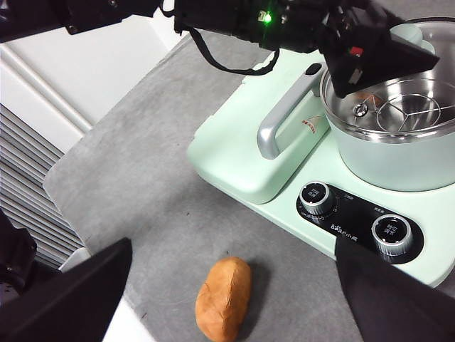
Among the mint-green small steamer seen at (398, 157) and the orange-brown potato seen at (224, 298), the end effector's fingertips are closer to the mint-green small steamer.
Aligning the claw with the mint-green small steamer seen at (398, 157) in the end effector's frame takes 14.8 cm to the right and 2.2 cm down.
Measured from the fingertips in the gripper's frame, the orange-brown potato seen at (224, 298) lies 1.0 cm to the left, 19.0 cm down and 17.8 cm forward.
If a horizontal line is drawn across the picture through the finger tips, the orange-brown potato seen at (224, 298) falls below it.
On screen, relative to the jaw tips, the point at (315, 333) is lower.
